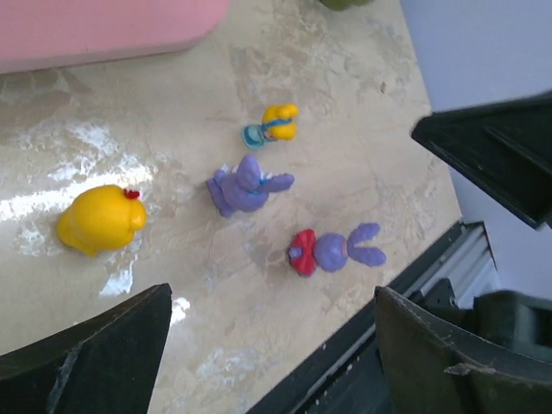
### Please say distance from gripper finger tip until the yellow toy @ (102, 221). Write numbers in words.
eleven centimetres

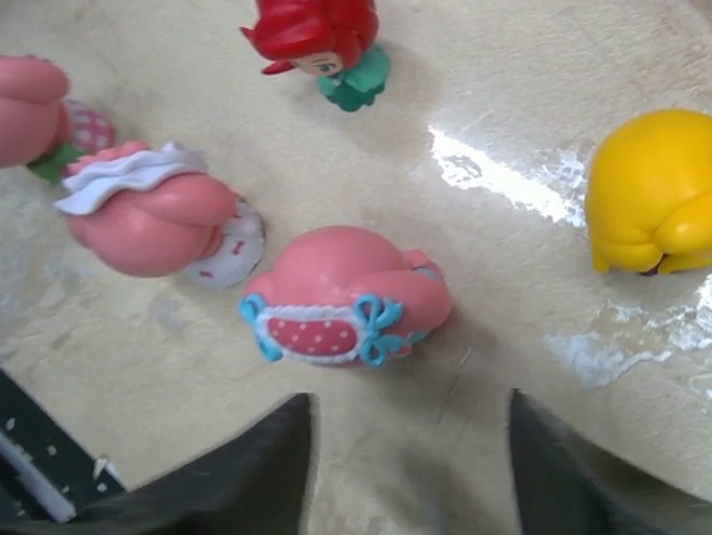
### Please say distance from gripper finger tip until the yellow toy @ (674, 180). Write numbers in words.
eight centimetres

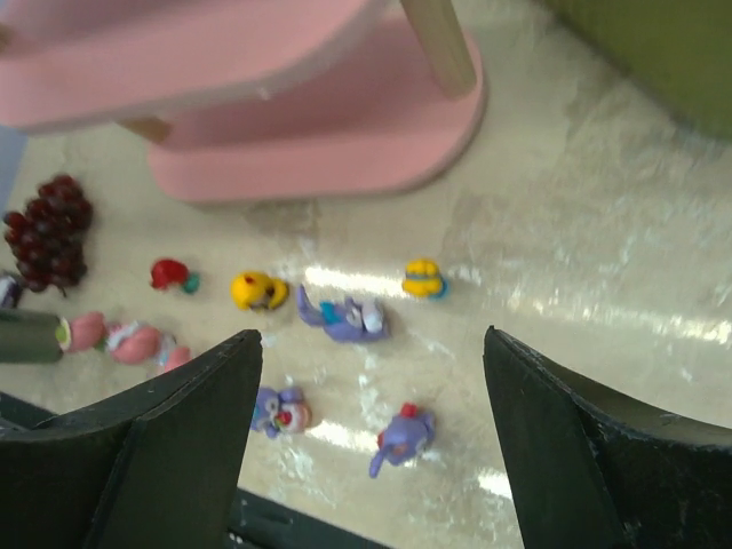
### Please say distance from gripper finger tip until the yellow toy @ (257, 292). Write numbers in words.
twenty-seven centimetres

